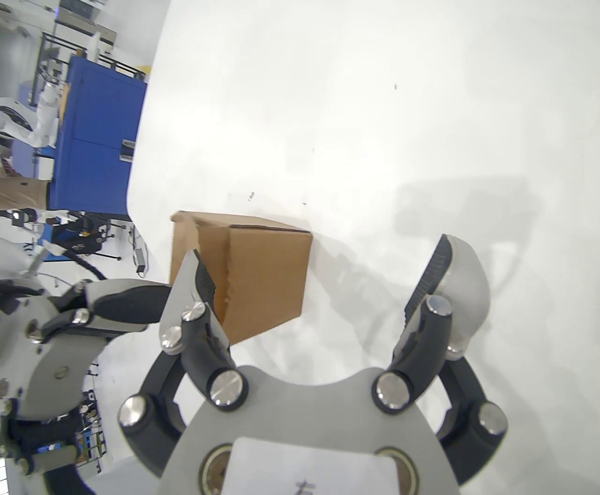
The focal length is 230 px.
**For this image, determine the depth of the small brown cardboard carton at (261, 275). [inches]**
about 6.3 inches

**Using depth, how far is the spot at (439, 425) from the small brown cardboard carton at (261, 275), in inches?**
about 5.8 inches

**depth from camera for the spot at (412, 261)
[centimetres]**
about 14.6 centimetres

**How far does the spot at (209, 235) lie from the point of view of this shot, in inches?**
about 4.9 inches

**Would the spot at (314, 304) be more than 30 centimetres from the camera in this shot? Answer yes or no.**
no

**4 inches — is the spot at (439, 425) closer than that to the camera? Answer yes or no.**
no

